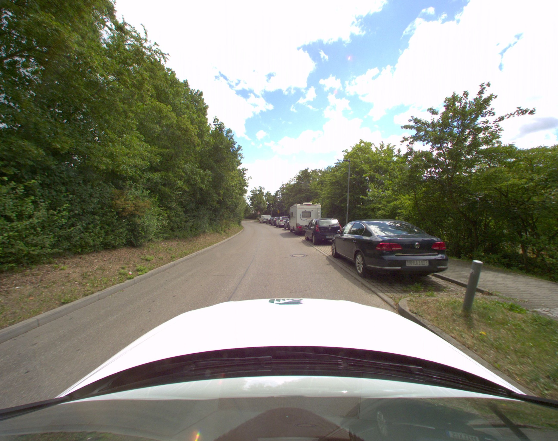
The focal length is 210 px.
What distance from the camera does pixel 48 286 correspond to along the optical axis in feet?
13.1

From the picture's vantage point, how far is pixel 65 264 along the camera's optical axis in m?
4.90

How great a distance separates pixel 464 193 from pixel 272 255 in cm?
808

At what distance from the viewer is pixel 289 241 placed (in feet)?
48.4

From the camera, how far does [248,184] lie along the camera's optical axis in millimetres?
26496

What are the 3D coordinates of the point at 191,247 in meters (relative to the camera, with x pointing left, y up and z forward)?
(4.46, -1.33, 10.15)

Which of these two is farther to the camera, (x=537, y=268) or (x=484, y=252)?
(x=484, y=252)

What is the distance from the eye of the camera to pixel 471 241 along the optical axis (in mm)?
8569

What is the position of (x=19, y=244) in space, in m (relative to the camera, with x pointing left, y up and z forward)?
(5.43, -0.51, 4.31)

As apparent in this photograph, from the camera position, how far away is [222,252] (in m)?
9.88

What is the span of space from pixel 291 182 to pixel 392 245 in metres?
52.5

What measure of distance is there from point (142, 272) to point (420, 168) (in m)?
10.3

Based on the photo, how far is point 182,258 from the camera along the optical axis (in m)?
7.74

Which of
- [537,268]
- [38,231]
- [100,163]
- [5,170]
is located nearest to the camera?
[5,170]

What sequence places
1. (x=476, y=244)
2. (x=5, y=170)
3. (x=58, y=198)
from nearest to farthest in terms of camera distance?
(x=5, y=170), (x=58, y=198), (x=476, y=244)

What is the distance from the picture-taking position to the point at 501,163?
7709 millimetres

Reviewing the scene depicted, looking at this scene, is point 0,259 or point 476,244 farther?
point 476,244

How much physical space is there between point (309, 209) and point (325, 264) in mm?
11543

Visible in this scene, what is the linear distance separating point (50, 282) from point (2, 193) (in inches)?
72.8

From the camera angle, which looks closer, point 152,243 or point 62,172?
point 62,172

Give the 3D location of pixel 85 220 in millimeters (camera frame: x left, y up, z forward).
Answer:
(5314, -29, 5622)

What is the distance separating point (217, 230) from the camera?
18.1 m

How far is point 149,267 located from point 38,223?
8.15 feet
